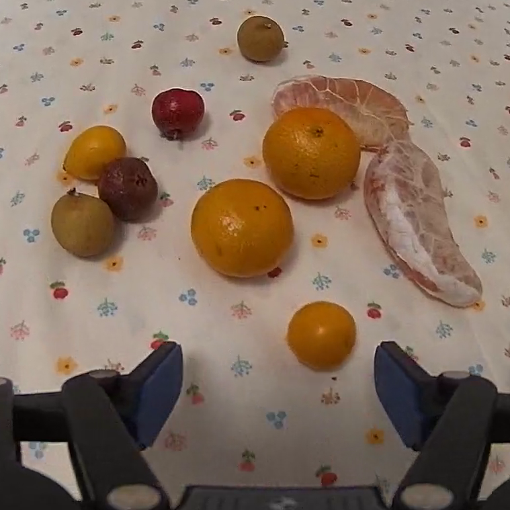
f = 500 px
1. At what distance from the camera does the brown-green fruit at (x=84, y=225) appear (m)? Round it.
0.18 metres
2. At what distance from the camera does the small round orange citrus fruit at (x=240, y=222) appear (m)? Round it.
0.18 metres
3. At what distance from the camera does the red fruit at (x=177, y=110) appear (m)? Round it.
0.22 metres
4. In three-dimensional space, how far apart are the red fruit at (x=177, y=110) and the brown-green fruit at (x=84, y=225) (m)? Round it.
0.07 metres
